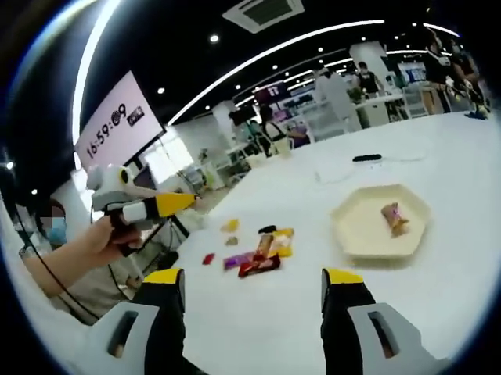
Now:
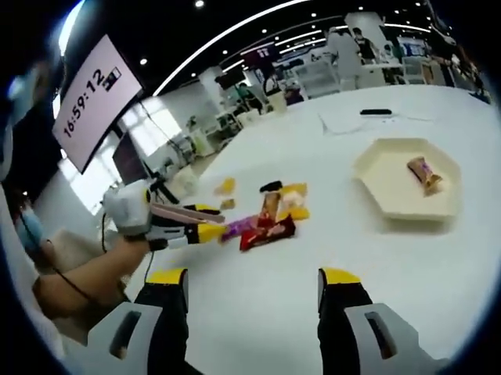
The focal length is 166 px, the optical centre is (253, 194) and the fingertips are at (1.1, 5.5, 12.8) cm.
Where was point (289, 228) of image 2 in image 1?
[275, 262]
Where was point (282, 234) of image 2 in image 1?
[270, 267]
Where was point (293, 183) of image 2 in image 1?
[284, 228]
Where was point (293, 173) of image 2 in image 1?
[286, 218]
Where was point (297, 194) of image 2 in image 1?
[286, 237]
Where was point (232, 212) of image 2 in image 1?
[235, 248]
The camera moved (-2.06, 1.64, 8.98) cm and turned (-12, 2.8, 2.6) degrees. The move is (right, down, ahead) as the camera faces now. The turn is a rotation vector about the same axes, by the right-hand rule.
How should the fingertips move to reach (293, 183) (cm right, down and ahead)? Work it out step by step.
Match in image 1: (284, 228)
Lens distortion: small
Without the rotation = (284, 228) rotated by (12, -2.8, -2.6) degrees = (276, 191)
Disparity in x = 276 - 293 = -17 px
Pixels from centre = 276 - 253 = 23 px
Depth = (focal length · move right - pixels from centre · move ahead) / disparity = (166 · (-2.06) - 23 · 8.98) / (-17) = (-341.96 - 206.54) / (-17) = -548.5 / (-17) = 32.3 cm
Right of the camera ≈ 7.9 cm
Down from the camera ≈ -2.0 cm
From the fingertips = (right, down, depth) - fingertips = (7.9, -2.0, 32.3) - (1.1, 5.5, 12.8) = (6.8, -7.5, 19.5) cm
Would the fingertips close on that exact spot? no
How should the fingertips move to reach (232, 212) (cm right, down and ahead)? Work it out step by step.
Match in image 1: (235, 248)
Lens distortion: small
Without the rotation = (235, 248) rotated by (12, -2.8, -2.6) degrees = (229, 213)
Disparity in x = 229 - 232 = -3 px, too small to triangulate
Depth by eye ≈ 35.9 cm
Right of the camera ≈ -4.5 cm
Down from the camera ≈ 4.1 cm
From the fingertips = (right, down, depth) - fingertips = (-4.5, 4.1, 35.9) - (1.1, 5.5, 12.8) = (-5.6, -1.4, 23.1) cm
Would the fingertips close on that exact spot? no
